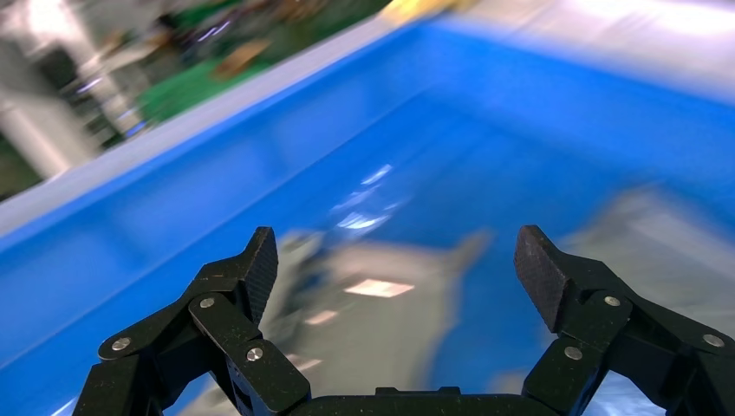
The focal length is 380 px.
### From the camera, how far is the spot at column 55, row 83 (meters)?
1.370 m

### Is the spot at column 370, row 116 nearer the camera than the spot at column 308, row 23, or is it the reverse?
the spot at column 370, row 116

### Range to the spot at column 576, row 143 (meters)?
0.276 m

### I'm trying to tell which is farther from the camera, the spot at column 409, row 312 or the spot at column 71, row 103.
the spot at column 71, row 103

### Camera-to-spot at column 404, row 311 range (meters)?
0.217 m

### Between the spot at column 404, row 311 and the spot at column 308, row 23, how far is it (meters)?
2.123 m

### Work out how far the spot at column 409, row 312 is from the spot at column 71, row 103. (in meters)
1.703 m

